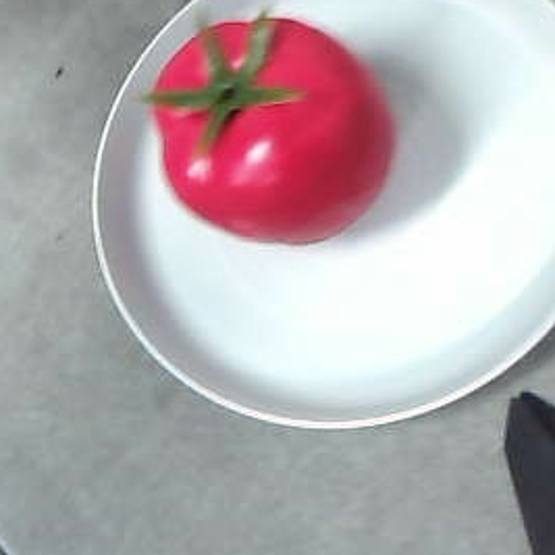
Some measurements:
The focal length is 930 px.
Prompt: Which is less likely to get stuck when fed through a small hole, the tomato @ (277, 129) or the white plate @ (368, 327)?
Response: the tomato

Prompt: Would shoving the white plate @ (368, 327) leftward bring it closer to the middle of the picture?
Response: yes

